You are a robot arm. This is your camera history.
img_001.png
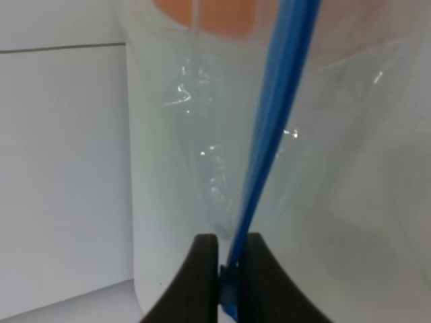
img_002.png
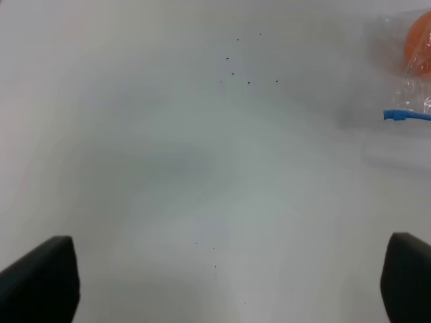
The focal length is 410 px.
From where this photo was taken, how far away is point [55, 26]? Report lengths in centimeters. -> 52.0 centimeters
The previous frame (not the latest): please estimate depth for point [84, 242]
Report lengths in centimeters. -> 62.4 centimeters
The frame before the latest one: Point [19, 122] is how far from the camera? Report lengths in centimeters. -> 48.8 centimeters
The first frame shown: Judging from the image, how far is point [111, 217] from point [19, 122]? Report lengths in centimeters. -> 19.7 centimeters
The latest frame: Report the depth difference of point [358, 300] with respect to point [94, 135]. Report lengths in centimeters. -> -8.2 centimeters
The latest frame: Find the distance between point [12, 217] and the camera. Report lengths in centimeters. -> 40.3 centimeters
